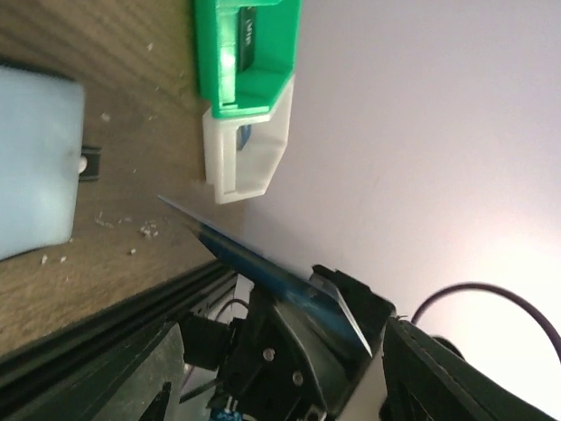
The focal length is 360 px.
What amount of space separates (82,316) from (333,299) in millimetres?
220

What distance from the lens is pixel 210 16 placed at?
326mm

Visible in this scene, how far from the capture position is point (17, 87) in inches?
6.60

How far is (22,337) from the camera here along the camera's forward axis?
221 millimetres

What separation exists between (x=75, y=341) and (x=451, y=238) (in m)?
0.681

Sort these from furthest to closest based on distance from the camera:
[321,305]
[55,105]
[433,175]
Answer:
[433,175], [55,105], [321,305]

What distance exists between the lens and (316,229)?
765 millimetres

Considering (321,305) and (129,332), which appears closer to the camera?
(321,305)

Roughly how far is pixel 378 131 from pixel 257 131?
0.983 feet

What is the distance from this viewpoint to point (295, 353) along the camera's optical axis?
16.1 centimetres

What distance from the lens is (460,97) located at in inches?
28.51

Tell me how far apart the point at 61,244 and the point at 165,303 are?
0.216 metres

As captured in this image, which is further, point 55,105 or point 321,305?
point 55,105

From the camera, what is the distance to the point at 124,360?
69mm

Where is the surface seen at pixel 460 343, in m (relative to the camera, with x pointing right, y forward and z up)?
(0.370, 0.720, -0.274)

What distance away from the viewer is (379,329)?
19.8cm

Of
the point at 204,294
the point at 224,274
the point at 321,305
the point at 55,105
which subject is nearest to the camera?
the point at 321,305

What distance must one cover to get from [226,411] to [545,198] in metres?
0.797

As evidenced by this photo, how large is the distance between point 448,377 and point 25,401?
0.286 metres

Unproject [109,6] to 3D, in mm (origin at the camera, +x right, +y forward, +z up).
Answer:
(-115, 236, 137)

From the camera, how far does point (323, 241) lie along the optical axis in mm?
764

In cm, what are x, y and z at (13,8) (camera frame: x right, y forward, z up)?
(-13.1, 17.3, 9.9)

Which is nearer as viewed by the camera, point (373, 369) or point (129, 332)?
point (373, 369)
